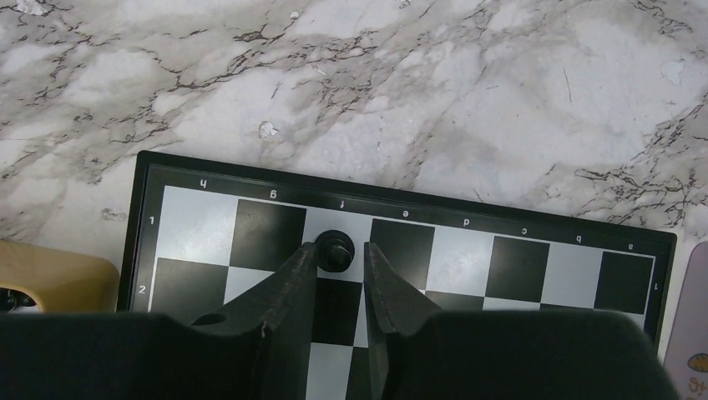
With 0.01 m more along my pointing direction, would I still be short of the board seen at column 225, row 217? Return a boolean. true
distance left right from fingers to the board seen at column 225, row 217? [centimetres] left: 5.3 cm
